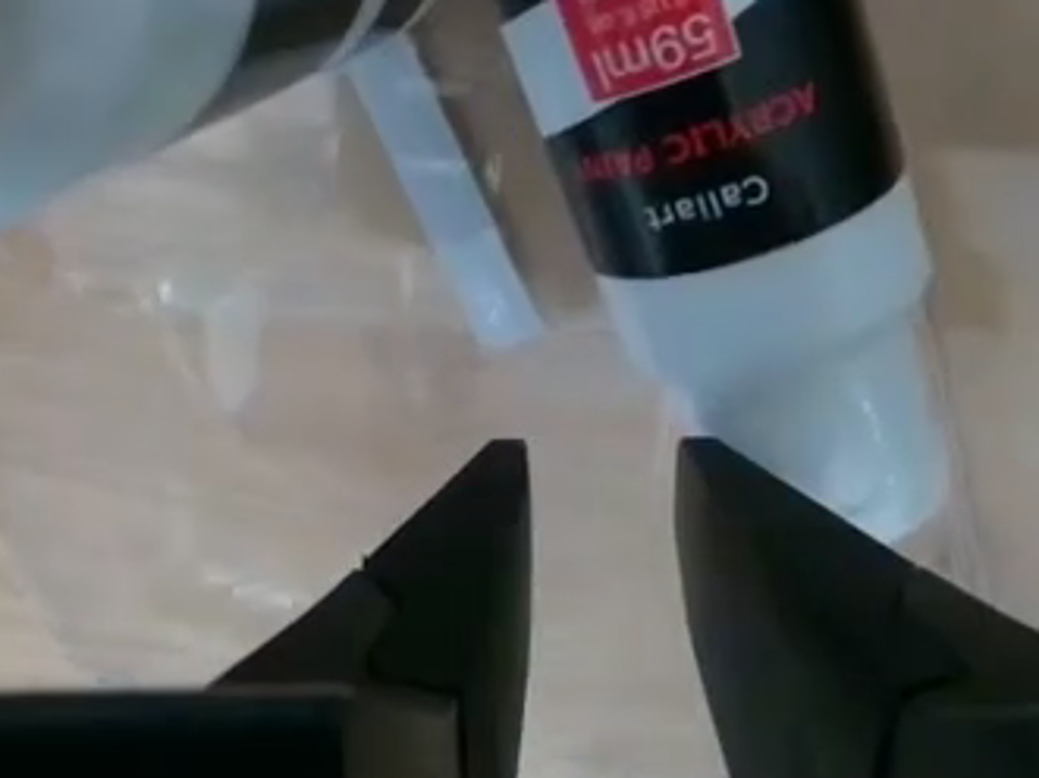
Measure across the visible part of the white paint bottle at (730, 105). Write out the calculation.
True span ≈ 3.0 cm
Edge pixels: (555, 161), (870, 62)
Span in pixels = √((870 - 555)² + (161 - 62)²) = 330 px
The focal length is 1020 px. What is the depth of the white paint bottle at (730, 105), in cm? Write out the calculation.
Distance from the camera = focal length × true span / span in pixels = 1020 × 3.0 / 330 = 9.3 cm
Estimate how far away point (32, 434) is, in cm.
15.6
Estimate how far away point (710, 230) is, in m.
0.091
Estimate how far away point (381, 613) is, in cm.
6.8
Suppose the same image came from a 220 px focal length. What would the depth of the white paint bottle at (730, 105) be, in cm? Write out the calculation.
Distance from the camera = focal length × true span / span in pixels = 220 × 3.0 / 330 = 2.0 cm
